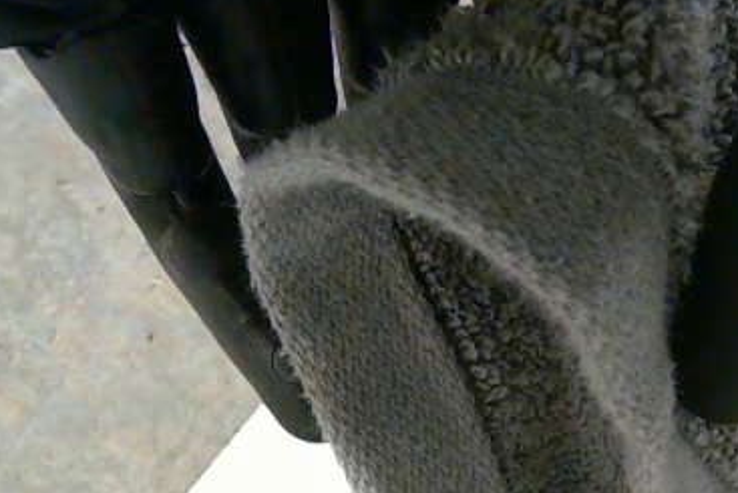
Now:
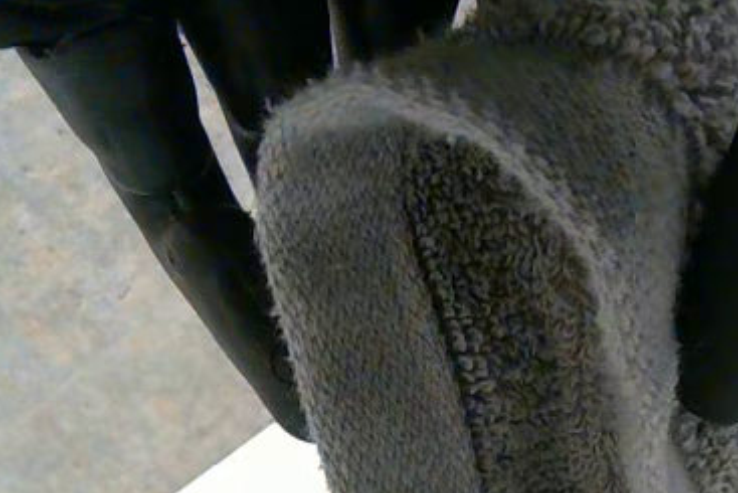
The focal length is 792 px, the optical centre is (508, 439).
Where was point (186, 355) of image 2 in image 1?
[133, 382]
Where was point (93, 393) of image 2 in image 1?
[51, 442]
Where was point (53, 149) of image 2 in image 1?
out of view
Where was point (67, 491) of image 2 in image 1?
out of view
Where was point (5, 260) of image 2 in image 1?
out of view
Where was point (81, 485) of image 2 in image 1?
out of view
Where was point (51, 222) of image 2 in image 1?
out of view
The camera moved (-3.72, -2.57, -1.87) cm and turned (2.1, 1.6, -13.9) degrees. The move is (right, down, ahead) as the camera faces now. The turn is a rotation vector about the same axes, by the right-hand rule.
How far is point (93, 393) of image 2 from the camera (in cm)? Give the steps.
In image 1: (51, 442)
Lens distortion: small
Without the rotation = (51, 442) rotated by (-2.1, -1.6, 13.9) degrees = (31, 357)
Disparity in x = 31 - 93 = -62 px
Pixels from centre = 31 - 508 = -477 px
Depth = (focal length * move right - pixels from centre * move ahead) / disparity = (792 * (-3.72) - (-477) * (-1.87)) / (-62) = (-2946.24 - 891.99) / (-62) = -3838.23 / (-62) = 61.9 cm
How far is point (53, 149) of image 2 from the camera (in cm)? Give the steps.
In image 1: out of view, so can't triangulate
Estimated depth ~ 54.3 cm
